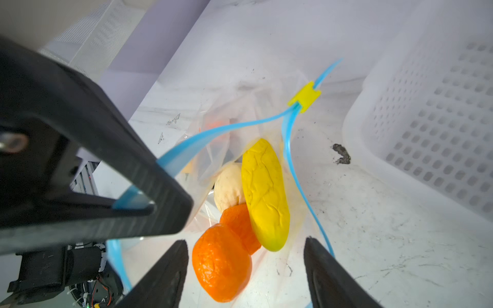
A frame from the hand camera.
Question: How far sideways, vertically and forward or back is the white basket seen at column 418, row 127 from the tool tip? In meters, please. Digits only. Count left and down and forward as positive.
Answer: (-0.216, -0.014, 0.136)

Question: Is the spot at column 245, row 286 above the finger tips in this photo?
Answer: no

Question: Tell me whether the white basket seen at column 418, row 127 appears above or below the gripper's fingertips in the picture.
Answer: above

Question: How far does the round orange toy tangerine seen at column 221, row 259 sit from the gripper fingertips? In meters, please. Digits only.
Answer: 0.069

